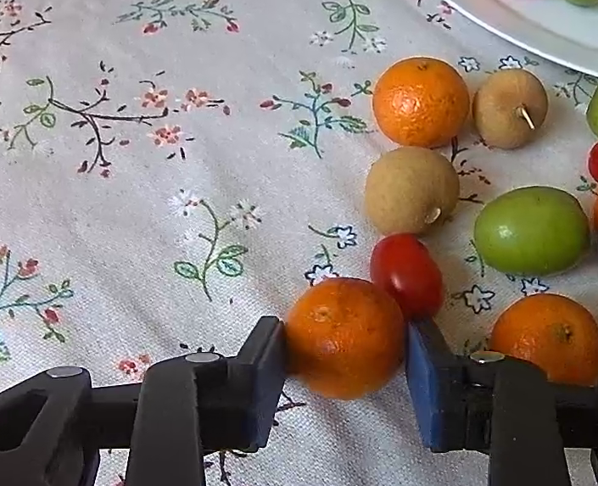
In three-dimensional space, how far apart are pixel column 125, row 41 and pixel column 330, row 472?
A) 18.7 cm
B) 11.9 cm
A) 18.7 cm
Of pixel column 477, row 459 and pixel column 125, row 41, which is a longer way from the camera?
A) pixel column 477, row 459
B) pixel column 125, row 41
B) pixel column 125, row 41
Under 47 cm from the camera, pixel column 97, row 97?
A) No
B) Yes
B) Yes
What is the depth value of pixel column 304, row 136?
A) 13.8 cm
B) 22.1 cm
B) 22.1 cm
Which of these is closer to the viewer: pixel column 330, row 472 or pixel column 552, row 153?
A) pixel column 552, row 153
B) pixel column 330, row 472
B) pixel column 330, row 472
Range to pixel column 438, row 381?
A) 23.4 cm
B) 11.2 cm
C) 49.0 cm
B) 11.2 cm
